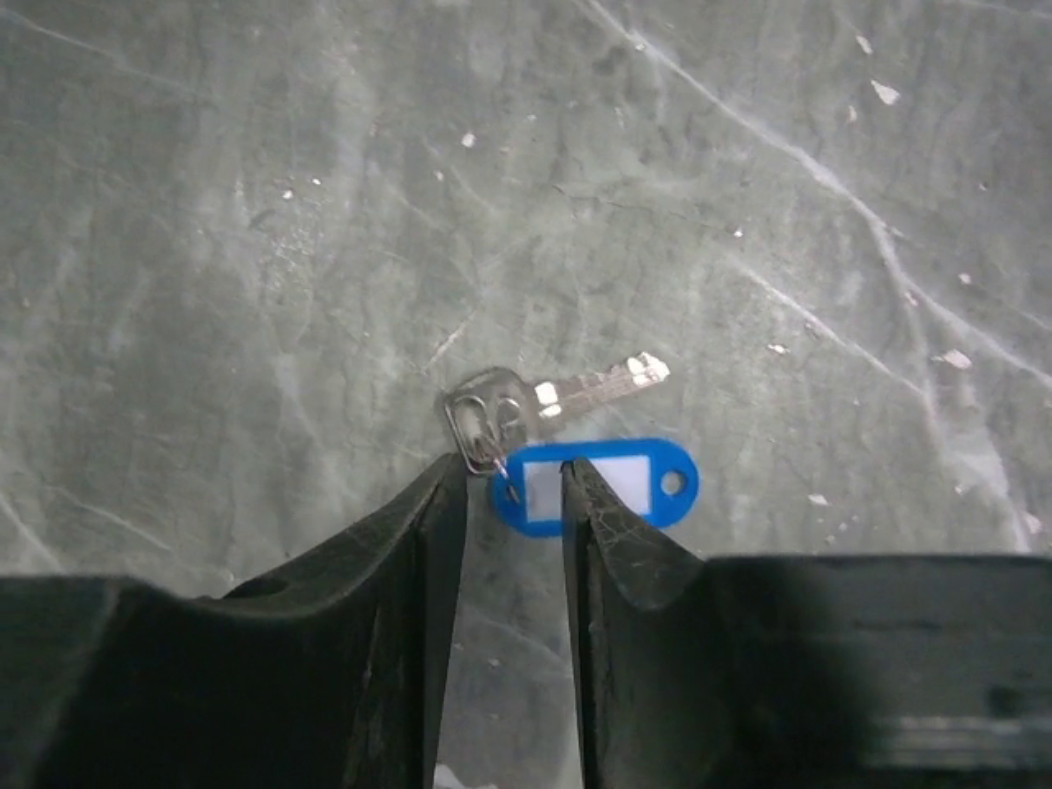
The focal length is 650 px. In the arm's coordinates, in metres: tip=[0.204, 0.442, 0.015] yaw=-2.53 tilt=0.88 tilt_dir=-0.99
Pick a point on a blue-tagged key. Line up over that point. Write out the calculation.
Blue-tagged key: at (633, 470)
Spot straight below the gripper: (524, 460)
Gap right in the image ≈ 0.026 m
Gap up in the image ≈ -0.003 m
Image right, in the arm's axes = (cos(yaw), sin(yaw)) = (cos(-2.53), sin(-2.53)) = (-0.819, -0.574)
Image up, in the arm's axes = (-sin(yaw), cos(yaw)) = (0.574, -0.819)
Move = gap right × image right + gap up × image up = 0.026 × (-0.819, -0.574) + (-0.003) × (0.574, -0.819) = (-0.023, -0.012) m
New position = tip + move = (0.204, 0.442) + (-0.023, -0.012) = (0.181, 0.430) m
Distance to move = √((-0.023)² + (-0.012)²) = 0.026 m
Lined up to begin with (within 0.02 m)? 0.026 ≥ 0.02, so no
